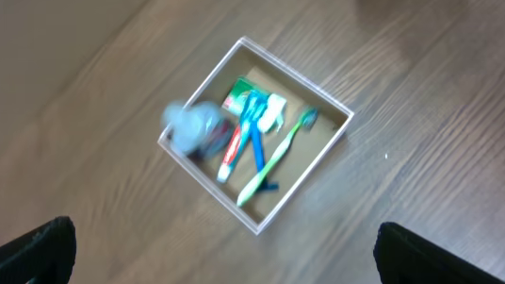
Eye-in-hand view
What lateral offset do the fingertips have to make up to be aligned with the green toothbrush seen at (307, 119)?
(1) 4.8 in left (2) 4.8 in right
(2) 4.8 in right
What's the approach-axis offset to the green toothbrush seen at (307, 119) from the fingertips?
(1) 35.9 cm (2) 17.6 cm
(1) 35.9 cm
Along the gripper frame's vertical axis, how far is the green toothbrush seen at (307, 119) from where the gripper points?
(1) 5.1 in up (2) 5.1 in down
(2) 5.1 in down
